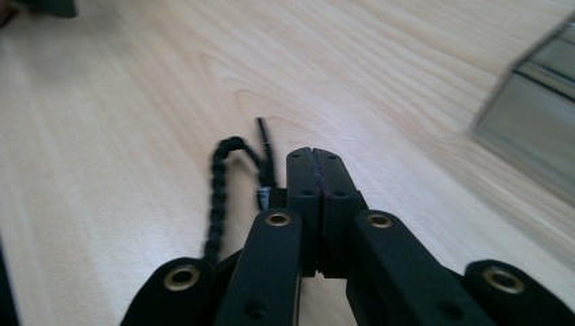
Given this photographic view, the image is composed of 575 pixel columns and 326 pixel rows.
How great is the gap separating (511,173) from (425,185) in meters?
0.04

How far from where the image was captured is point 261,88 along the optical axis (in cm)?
17.6

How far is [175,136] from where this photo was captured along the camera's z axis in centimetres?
16.3

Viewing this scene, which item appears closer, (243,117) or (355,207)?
(355,207)

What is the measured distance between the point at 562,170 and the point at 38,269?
9.21 inches

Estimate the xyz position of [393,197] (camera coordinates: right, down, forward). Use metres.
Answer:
(0.048, 0.016, 0.133)

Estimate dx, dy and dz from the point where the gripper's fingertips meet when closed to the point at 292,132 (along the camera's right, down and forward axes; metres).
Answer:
(-0.006, -0.023, 0.045)

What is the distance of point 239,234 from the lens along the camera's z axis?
0.13m

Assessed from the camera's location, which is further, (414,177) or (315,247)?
(414,177)

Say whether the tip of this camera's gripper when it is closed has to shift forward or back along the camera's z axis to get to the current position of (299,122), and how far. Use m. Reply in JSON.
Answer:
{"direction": "forward", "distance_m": 0.048}

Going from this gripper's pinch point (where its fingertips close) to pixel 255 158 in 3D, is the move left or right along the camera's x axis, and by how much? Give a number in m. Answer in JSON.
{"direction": "left", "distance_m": 0.024}

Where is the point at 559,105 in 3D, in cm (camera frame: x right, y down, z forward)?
(9.6, -2.0, 10.3)

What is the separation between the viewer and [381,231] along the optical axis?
66mm

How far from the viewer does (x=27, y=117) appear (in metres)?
0.18

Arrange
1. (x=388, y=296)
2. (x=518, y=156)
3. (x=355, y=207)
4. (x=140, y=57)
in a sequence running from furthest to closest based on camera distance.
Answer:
1. (x=140, y=57)
2. (x=518, y=156)
3. (x=355, y=207)
4. (x=388, y=296)

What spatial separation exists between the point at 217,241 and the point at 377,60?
0.458 feet

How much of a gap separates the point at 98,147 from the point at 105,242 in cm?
5.8

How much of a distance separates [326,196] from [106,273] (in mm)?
109

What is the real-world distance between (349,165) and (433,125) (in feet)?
0.17

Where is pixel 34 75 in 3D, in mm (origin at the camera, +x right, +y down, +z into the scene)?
(-175, -60, 203)

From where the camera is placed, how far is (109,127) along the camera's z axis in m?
0.17

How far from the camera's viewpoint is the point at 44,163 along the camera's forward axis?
162mm

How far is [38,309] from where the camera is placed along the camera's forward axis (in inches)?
4.76

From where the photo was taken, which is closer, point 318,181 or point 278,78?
point 318,181

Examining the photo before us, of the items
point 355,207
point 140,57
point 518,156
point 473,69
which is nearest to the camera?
point 355,207

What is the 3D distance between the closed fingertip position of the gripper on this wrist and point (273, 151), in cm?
4.4

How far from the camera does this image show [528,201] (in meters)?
0.13
